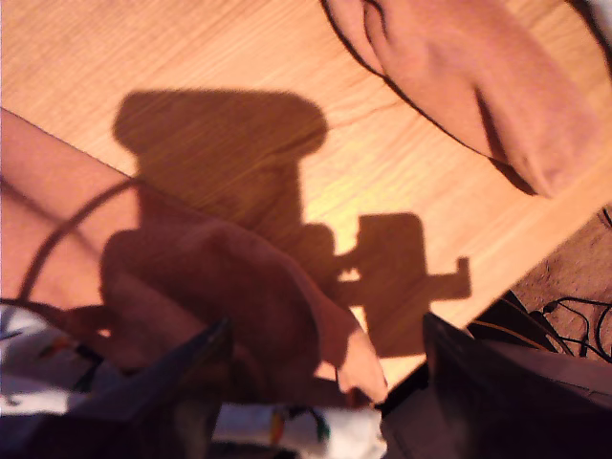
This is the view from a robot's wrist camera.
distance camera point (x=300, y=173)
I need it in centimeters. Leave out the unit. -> 19.9
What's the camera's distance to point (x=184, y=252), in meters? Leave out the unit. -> 0.188
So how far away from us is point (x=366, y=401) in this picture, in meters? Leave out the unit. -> 0.180
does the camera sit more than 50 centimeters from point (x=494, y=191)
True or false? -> false
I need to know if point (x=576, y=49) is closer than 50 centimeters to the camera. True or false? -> true
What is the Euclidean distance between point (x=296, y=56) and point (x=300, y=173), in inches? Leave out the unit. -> 2.1
